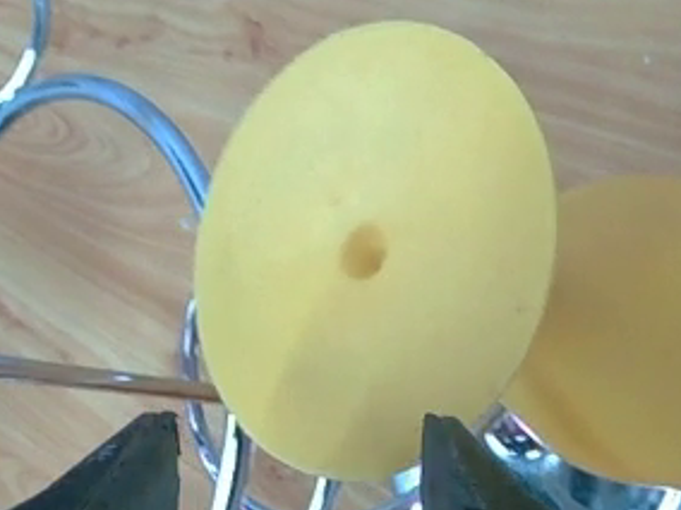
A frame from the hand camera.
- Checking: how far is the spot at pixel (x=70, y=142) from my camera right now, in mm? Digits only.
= 646
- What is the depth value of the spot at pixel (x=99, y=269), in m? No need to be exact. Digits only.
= 0.61
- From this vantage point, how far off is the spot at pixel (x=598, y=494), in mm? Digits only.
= 368
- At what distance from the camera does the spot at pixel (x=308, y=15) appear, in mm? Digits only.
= 532
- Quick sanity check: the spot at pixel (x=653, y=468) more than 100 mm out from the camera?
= Yep.
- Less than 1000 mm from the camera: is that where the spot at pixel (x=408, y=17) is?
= Yep.
